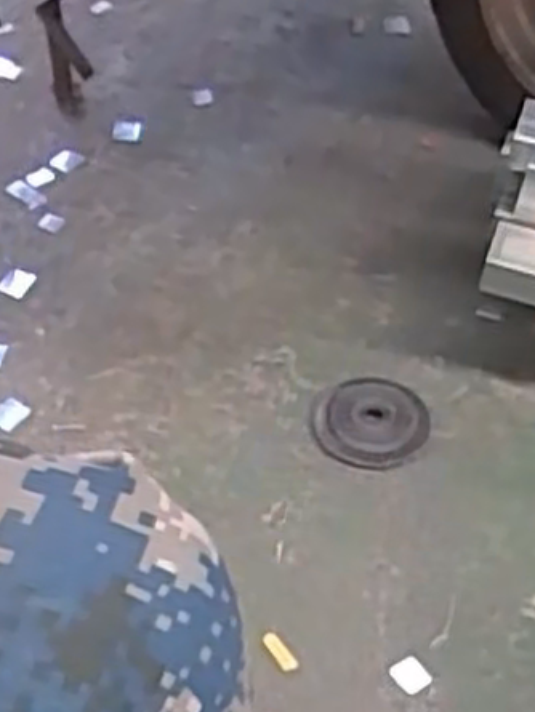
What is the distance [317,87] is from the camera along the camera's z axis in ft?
4.127

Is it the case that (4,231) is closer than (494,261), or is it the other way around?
(494,261)

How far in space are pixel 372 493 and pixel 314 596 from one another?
0.332 feet

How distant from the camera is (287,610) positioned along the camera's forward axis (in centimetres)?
81.9

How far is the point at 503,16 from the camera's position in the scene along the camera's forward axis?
3.532 ft

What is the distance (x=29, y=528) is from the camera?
0.986 feet

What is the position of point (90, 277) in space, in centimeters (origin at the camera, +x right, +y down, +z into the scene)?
(-15.7, -6.9, 105.5)

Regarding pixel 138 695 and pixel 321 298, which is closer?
pixel 138 695

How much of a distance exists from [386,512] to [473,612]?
10.1 centimetres

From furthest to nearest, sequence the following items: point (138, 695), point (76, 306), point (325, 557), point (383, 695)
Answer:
point (76, 306)
point (325, 557)
point (383, 695)
point (138, 695)

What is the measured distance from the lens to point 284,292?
103.0 cm

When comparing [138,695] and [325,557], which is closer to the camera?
[138,695]

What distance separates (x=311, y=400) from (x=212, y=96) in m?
0.418

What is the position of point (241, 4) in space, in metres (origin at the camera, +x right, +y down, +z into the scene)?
(-0.030, -0.393, 1.354)

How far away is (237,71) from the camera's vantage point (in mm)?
1272

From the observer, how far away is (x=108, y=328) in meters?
1.005

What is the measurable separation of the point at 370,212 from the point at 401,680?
468mm

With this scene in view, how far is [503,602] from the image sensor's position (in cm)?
82.7

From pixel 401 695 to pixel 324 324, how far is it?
1.145ft

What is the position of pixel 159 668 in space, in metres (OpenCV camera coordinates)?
(-0.028, 0.080, 0.299)

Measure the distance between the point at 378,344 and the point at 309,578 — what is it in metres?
0.244

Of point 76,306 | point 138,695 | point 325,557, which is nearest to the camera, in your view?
point 138,695

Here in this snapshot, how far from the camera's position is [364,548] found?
85.9 cm
